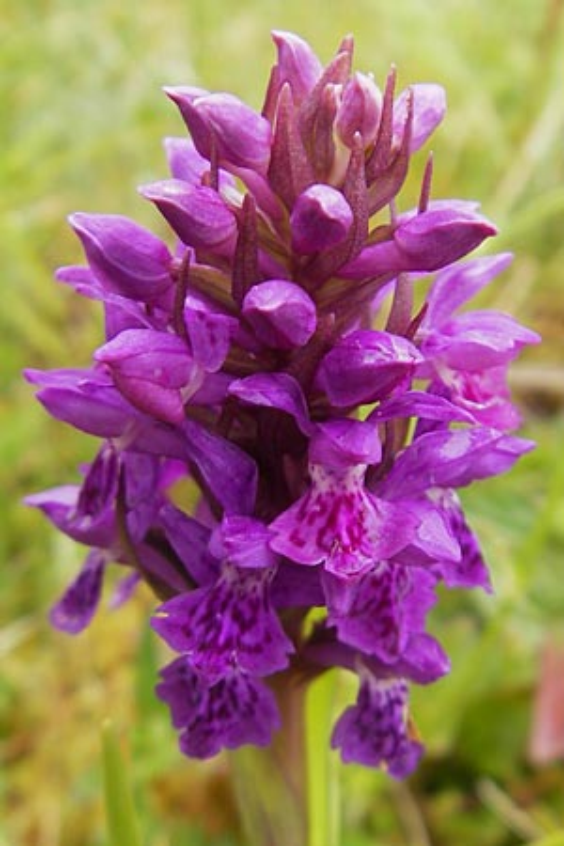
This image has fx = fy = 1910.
Prompt: Before I do anything, I need to know how wide the flower bud at x=423, y=241 is. Give it in inches. Leave out the unit.
Response: 0.2

Prompt: What's the z-distance of the magenta petal at x=452, y=459 from the camera, in inches? Leave out the unit.
Response: 6.8

Prompt: Could you tell me how long the flower bud at x=423, y=241 is in the real world, in inches? Leave out the unit.
Response: 0.5

